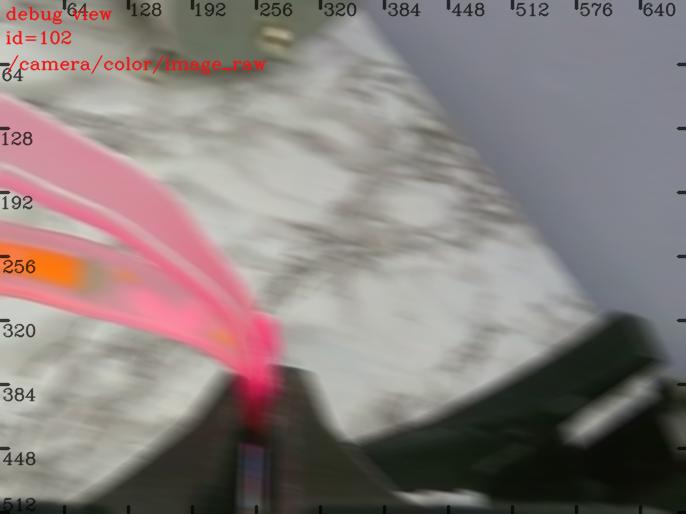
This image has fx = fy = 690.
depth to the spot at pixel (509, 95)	29.1 in
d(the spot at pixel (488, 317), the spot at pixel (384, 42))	14.5 in
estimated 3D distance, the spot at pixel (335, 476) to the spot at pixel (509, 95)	27.7 in
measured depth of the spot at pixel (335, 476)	3.4 in
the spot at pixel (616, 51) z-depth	26.4 in
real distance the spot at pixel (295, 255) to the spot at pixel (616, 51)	15.2 in
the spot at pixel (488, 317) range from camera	23.4 in
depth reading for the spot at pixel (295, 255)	19.7 in
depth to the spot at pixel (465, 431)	9.5 in
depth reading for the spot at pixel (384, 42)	31.5 in
